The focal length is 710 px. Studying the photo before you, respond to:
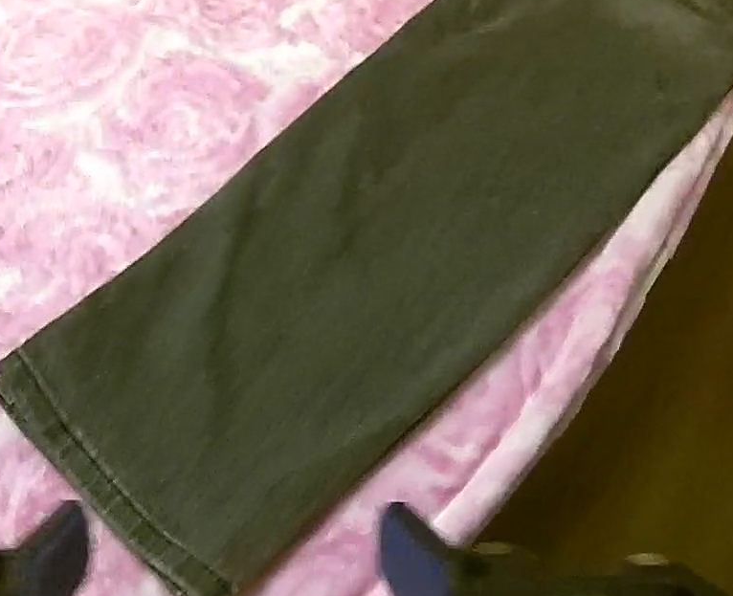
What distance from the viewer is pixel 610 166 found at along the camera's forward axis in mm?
441

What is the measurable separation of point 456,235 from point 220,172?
0.140 metres

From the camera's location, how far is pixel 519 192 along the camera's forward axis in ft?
1.372

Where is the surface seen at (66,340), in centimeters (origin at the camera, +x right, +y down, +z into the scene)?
(-14.5, 1.9, 32.3)

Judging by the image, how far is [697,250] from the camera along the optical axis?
116.3 centimetres

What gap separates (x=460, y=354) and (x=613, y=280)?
4.44 inches

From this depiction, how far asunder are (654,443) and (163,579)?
883 mm

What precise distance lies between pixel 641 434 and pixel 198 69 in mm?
827

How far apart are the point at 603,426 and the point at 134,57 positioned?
31.96 inches

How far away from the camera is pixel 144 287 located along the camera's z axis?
0.349 m

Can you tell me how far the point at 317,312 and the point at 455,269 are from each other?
3.20 inches

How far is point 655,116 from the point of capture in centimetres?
47.3

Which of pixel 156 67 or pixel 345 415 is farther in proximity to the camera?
pixel 156 67

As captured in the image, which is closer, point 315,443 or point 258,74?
point 315,443

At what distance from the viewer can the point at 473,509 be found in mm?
320

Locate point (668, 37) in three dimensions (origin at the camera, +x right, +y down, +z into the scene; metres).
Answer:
(0.255, -0.214, 0.522)

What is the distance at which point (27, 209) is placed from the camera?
14.54 inches

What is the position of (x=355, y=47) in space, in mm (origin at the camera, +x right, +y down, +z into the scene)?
(-3, -177, 480)

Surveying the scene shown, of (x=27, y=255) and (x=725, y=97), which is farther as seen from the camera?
(x=725, y=97)

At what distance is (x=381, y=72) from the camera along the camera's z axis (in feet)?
1.475

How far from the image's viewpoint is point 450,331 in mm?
363
